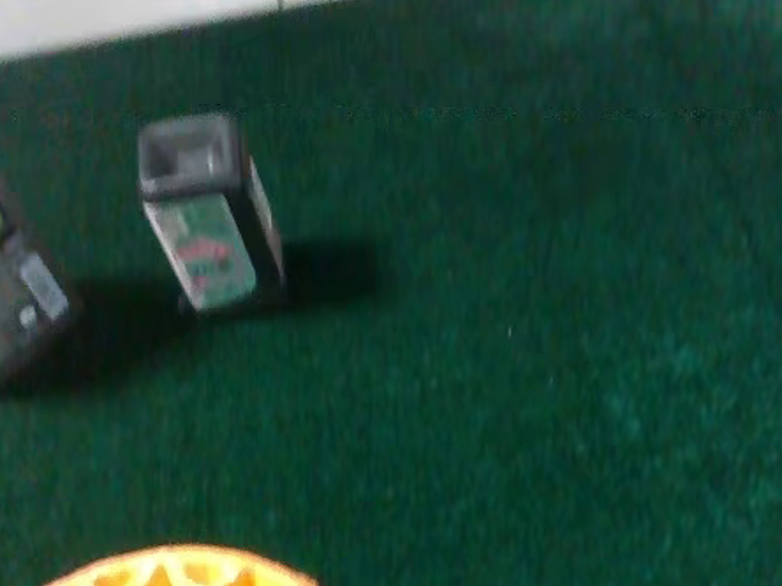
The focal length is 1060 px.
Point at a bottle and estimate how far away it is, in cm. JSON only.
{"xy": [203, 197], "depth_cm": 43.0}
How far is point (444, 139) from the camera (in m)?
0.54
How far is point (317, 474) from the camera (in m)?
0.43
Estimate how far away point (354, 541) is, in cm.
41.5
